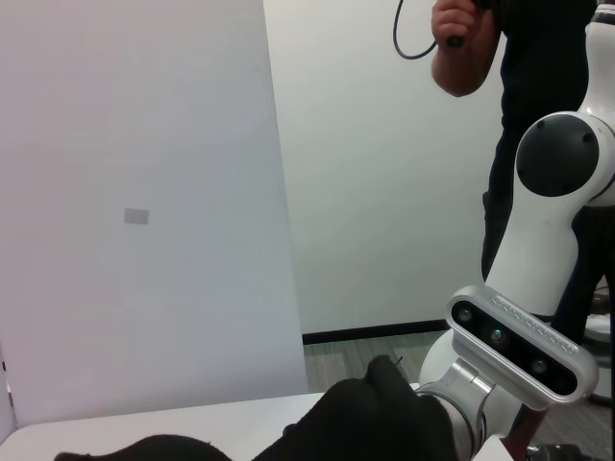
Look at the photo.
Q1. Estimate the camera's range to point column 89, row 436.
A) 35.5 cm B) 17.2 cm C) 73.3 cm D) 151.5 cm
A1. C) 73.3 cm

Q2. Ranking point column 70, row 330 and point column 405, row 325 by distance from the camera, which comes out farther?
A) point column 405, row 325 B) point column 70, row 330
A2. A) point column 405, row 325

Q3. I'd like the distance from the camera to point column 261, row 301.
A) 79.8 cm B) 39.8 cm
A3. A) 79.8 cm

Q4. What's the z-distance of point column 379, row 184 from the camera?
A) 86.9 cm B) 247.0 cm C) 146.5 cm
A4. B) 247.0 cm

